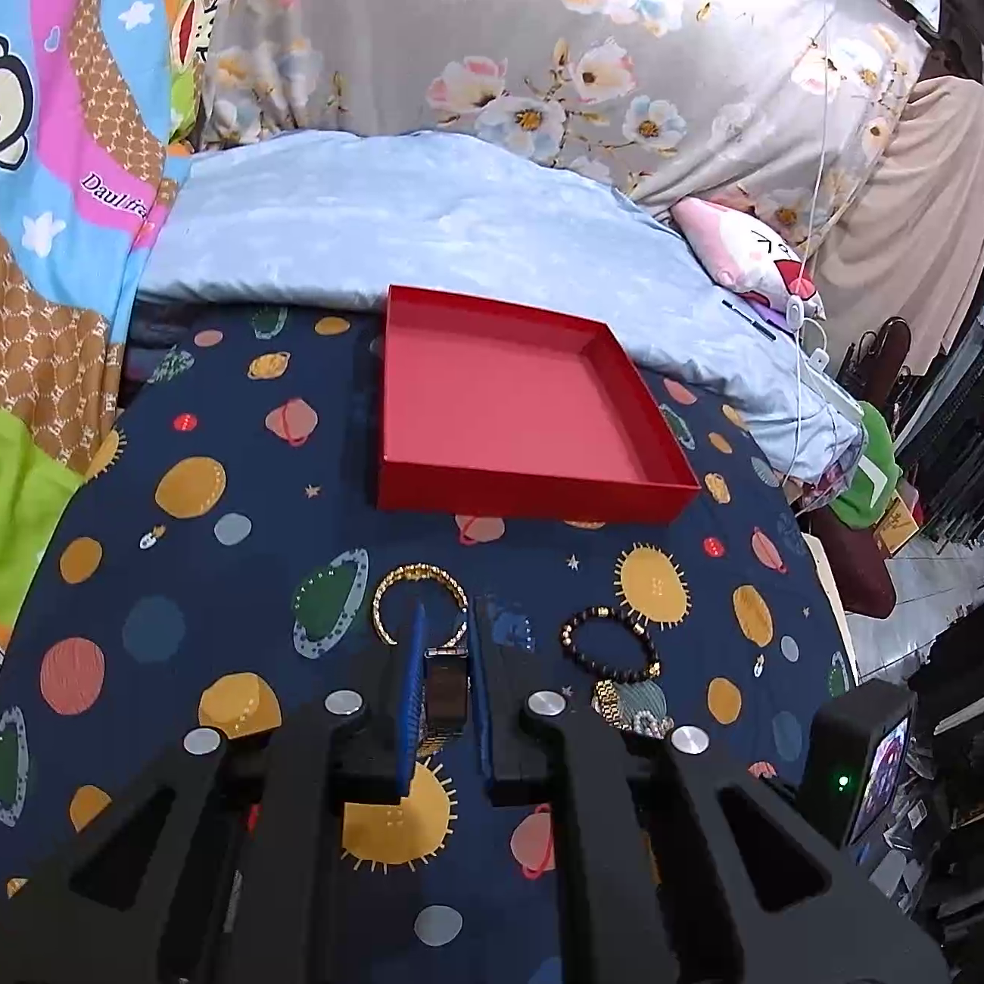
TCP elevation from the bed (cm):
13.3
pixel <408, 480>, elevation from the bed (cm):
3.5
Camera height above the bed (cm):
25.3
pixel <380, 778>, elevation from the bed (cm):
17.7
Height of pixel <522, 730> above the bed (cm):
17.4
